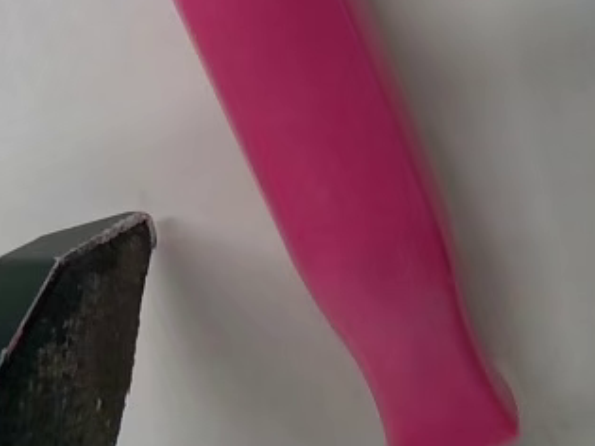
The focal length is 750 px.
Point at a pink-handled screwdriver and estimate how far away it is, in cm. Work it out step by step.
Position in the image: (318, 135)
Edge pixels: (288, 247), (433, 189)
Apparent size = sqrt((433 - 288)^2 + (247 - 189)^2) = 156 px
Real size ≈ 1.9 cm
Distance = focal length * real size / apparent size = 750 * 1.9 / 156 = 9.1 cm
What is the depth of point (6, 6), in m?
0.10
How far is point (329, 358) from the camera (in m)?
0.11
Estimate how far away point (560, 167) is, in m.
0.10
